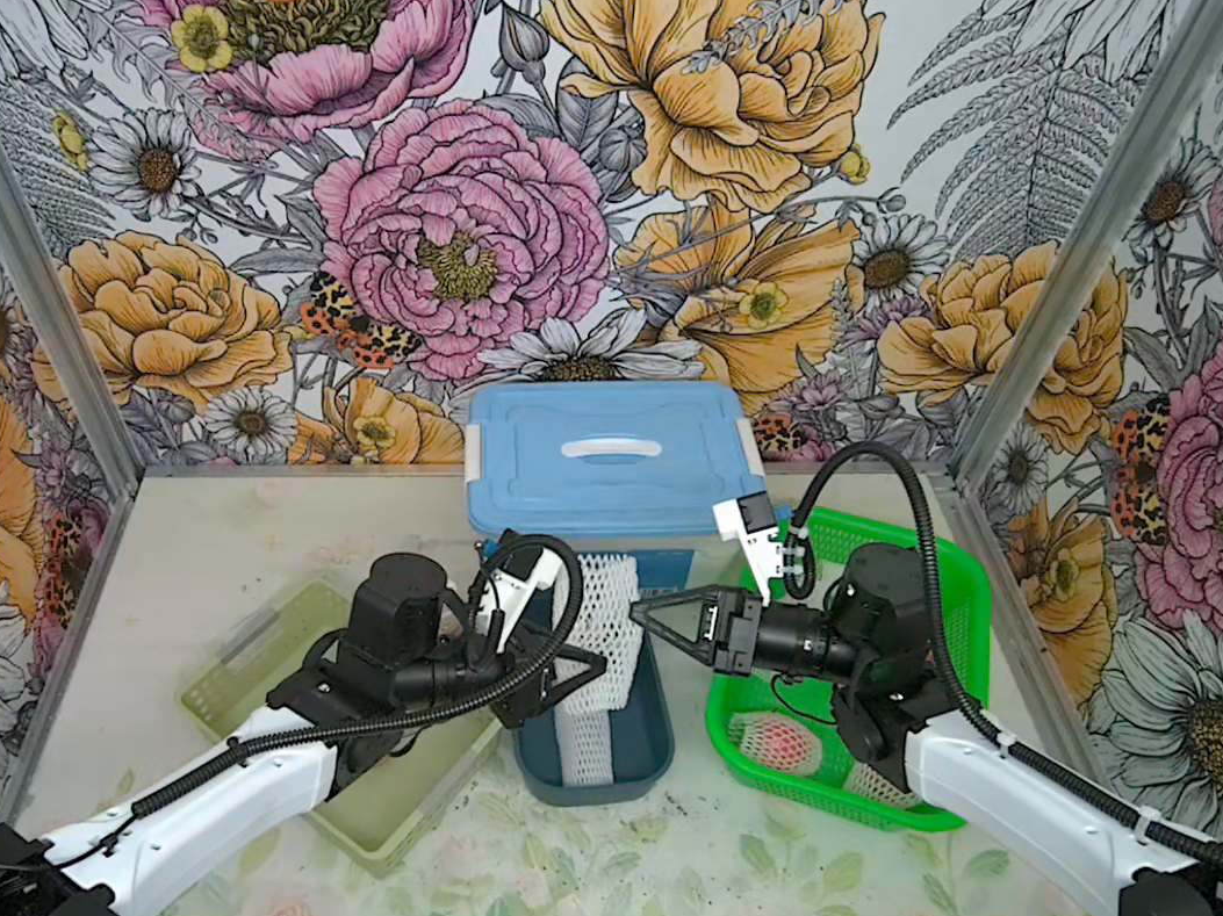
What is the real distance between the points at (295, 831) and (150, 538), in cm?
48.1
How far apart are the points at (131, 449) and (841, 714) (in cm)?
101.5
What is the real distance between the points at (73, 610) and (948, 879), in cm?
106.7
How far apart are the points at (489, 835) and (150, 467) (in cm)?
75.3
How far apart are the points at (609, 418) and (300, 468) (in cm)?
49.0
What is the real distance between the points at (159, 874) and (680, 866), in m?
0.565
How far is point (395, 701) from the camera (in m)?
0.641
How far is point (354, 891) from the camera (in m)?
0.869
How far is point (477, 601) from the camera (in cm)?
69.7
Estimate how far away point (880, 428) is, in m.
1.243
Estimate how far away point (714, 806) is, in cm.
92.7
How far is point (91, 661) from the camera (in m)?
1.054
